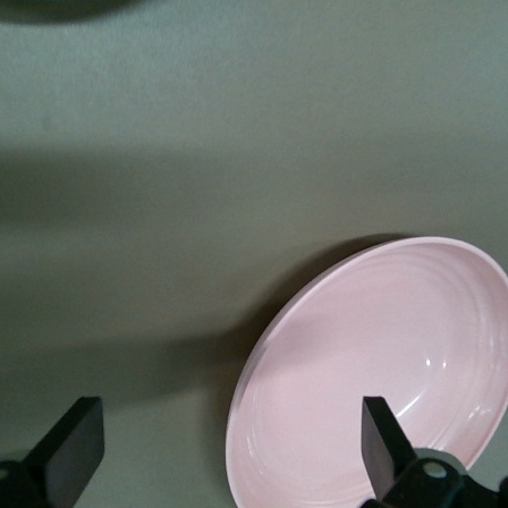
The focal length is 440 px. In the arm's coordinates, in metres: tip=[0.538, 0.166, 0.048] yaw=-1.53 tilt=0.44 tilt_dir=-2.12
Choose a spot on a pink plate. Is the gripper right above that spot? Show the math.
Pink plate: at (412, 323)
Going straight down, the gripper lands at: (197, 335)
Error right in the image ≈ 0.130 m
Error up in the image ≈ -0.023 m (measured parallel to the ground, though from here the point appears above the landing spot)
Image right, in the arm's axes = (cos(yaw), sin(yaw)) = (cos(-1.53), sin(-1.53)) = (0.041, -0.999)
Image up, in the arm's axes = (-sin(yaw), cos(yaw)) = (0.999, 0.041)
Move = error right × image right + error up × image up = 0.130 × (0.041, -0.999) + (-0.023) × (0.999, 0.041) = (-0.018, -0.131) m
Target = tip + move = (0.538, 0.166) + (-0.018, -0.131) = (0.520, 0.035) m
Length of the move = √((-0.018)² + (-0.131)²) = 0.132 m
Lined up (within 0.02 m)? 0.132 ≥ 0.02, so no
